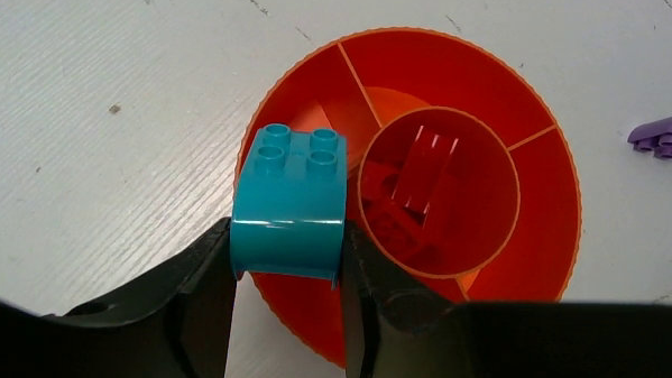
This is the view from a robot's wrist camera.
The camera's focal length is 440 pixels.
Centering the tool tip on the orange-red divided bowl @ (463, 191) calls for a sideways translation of 7.1cm to the right.
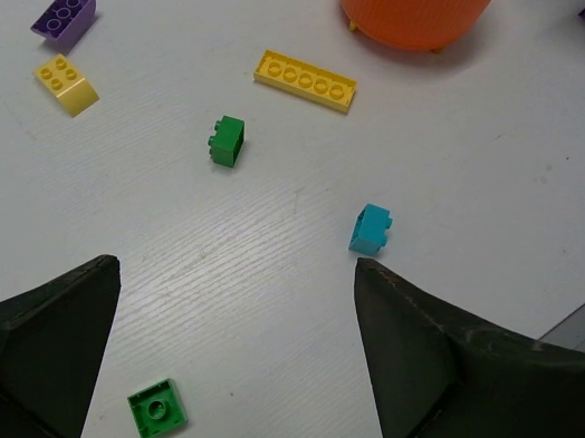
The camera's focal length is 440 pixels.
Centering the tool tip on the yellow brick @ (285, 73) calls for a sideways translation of 3.7cm to the right.
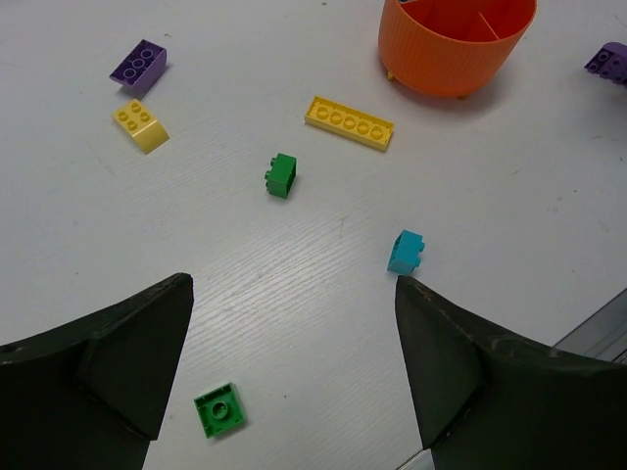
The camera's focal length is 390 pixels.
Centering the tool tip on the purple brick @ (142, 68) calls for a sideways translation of 18.0cm to the left.
